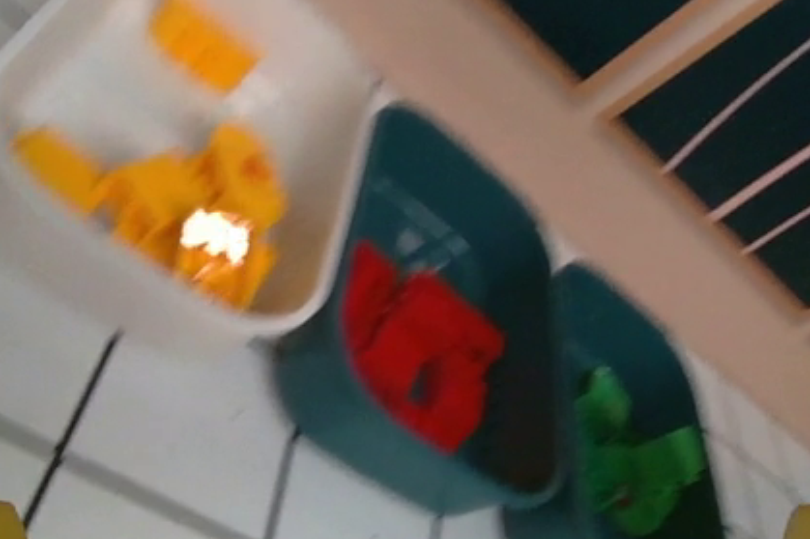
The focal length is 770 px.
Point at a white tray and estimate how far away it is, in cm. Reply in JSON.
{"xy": [80, 70], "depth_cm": 39.8}
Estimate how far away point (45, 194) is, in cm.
27.2
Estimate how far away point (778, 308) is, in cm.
74.9
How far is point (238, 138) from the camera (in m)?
0.408
